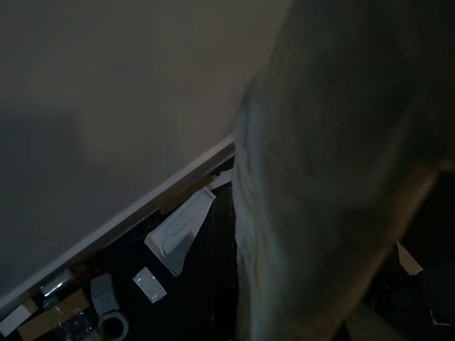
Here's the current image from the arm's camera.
| the white packet grip opening | 3.5 centimetres |
| the white packet range from camera | 59.3 centimetres |
| physical length of the white packet | 7.0 centimetres |
